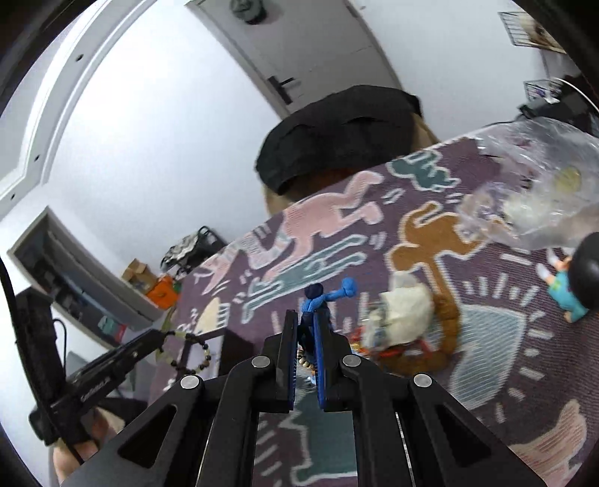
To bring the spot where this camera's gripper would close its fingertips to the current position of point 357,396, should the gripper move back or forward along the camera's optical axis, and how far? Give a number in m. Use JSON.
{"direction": "back", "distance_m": 0.068}

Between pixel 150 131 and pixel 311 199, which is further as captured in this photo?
pixel 150 131

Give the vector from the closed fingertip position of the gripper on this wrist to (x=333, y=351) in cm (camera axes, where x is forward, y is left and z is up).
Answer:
(-4.4, -1.1, 0.0)

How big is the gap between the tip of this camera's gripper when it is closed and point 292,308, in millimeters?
200

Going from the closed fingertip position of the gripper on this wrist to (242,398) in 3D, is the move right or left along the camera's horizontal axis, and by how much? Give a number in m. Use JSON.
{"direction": "left", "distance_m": 0.020}

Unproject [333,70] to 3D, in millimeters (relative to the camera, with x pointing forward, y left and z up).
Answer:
(1135, -195, 1224)

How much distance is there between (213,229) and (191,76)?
1.308 m

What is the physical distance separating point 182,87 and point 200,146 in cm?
49.5

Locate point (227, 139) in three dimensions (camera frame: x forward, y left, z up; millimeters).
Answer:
(1430, 540, 842)

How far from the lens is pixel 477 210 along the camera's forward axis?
0.213m

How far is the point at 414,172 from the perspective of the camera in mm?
353

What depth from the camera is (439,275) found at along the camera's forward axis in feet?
0.753

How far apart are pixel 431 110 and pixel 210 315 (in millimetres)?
1520

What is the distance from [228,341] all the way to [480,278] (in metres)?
0.311

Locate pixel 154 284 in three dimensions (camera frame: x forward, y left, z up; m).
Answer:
(2.223, 1.686, -0.296)

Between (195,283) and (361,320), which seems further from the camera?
(195,283)

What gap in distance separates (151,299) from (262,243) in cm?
260.3

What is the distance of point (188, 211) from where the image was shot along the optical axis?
69.93 inches

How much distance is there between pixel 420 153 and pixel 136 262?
2727mm

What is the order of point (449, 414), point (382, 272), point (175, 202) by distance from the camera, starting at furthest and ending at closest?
point (175, 202)
point (382, 272)
point (449, 414)

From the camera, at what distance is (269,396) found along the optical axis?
0.214 feet

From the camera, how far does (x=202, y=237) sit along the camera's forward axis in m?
1.782

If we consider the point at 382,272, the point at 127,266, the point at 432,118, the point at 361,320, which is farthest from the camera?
the point at 127,266

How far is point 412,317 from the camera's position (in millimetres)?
188

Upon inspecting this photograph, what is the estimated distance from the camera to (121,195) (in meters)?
1.577

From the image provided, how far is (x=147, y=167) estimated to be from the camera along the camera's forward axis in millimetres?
1466

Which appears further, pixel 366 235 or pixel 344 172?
pixel 344 172
